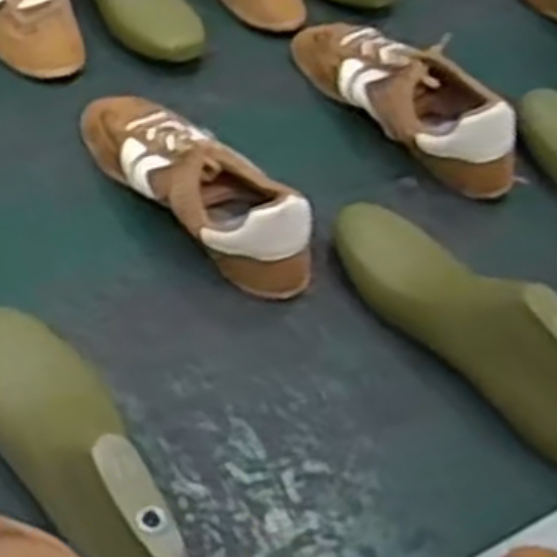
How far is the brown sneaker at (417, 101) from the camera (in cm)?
106.6
